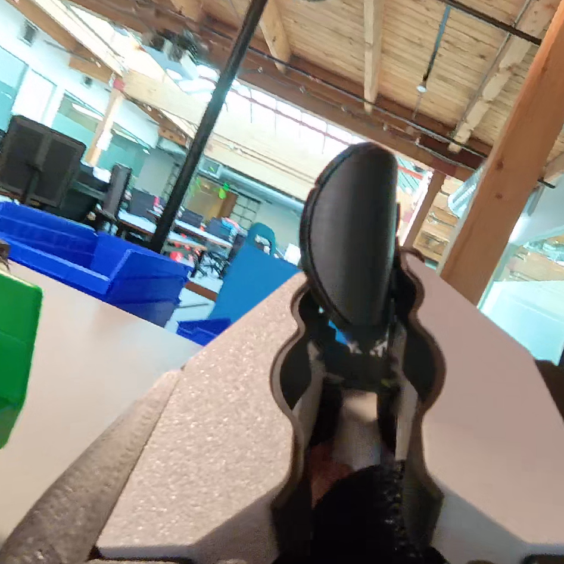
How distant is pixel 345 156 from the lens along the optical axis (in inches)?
4.25

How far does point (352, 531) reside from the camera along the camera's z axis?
0.413 feet

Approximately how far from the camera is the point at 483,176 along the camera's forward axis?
1.722 metres

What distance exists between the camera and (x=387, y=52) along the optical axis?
4.918 meters

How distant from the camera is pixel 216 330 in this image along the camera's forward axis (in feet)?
2.851

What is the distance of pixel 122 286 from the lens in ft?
2.657

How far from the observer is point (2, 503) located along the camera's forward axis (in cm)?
24.8

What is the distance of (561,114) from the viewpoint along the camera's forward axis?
1652mm
